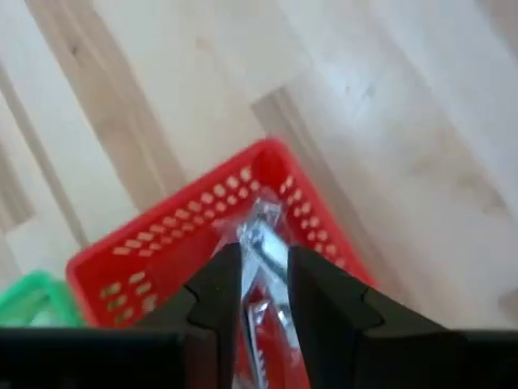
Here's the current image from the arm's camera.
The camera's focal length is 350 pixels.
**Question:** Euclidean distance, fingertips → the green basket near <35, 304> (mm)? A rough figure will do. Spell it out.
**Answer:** one hundred twenty-two millimetres

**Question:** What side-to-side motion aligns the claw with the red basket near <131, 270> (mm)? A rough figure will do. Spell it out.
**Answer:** sixty-four millimetres left

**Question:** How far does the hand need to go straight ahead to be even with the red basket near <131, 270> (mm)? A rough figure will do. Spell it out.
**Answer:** sixty-five millimetres

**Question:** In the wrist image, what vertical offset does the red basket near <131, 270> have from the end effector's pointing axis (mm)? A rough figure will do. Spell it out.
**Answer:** forty-seven millimetres down

